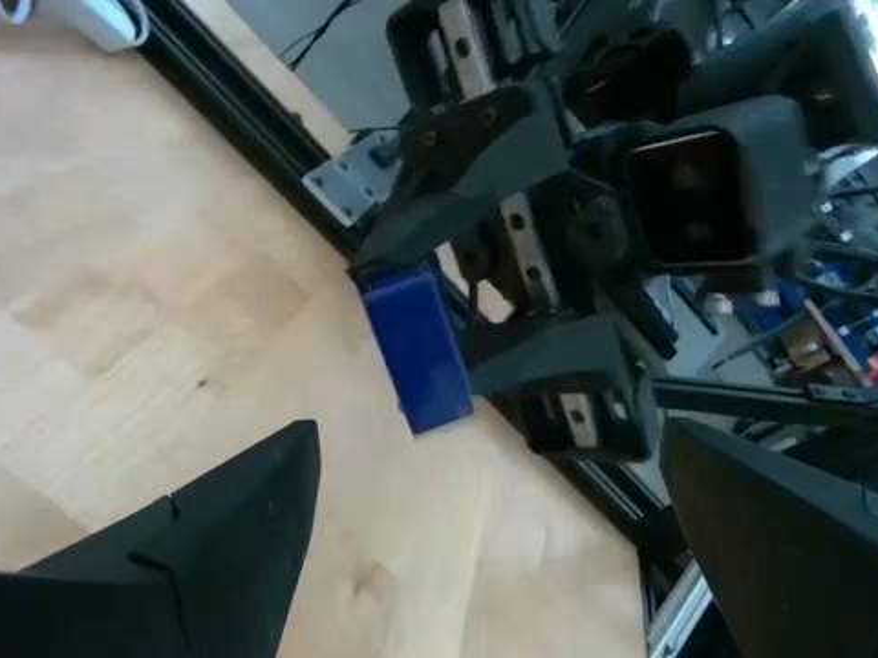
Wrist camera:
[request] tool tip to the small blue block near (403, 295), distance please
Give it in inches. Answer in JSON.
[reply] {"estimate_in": 1.5}
